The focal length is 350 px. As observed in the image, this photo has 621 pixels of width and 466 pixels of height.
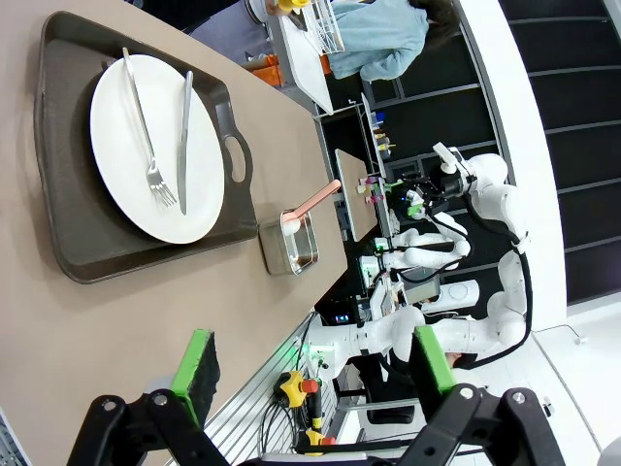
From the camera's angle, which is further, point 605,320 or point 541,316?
point 541,316

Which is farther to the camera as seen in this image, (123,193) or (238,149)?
(238,149)

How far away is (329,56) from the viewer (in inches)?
79.56

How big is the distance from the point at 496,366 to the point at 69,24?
4.54 metres

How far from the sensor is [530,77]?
379.5 cm

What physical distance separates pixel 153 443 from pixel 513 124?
16.489 feet

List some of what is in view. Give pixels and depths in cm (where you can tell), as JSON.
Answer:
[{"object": "pan", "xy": [289, 246]}, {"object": "table", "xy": [79, 340], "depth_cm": 26.8}, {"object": "plate", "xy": [112, 136], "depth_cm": 33.3}]

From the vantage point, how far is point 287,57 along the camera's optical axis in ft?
3.97

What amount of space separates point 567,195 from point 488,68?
6.702ft

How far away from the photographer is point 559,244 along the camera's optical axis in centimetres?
398.7

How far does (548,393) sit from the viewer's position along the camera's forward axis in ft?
8.91

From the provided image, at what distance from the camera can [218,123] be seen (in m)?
0.58

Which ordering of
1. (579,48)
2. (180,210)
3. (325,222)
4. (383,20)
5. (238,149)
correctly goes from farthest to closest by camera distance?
(579,48)
(383,20)
(325,222)
(238,149)
(180,210)

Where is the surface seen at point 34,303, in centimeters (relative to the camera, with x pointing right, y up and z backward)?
(-23.3, -5.5, -23.2)

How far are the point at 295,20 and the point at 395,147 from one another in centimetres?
382.8

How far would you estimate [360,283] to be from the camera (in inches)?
83.20

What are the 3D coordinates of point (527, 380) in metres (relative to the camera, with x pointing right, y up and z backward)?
(2.361, -1.532, -3.098)

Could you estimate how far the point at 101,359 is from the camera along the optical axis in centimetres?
28.7
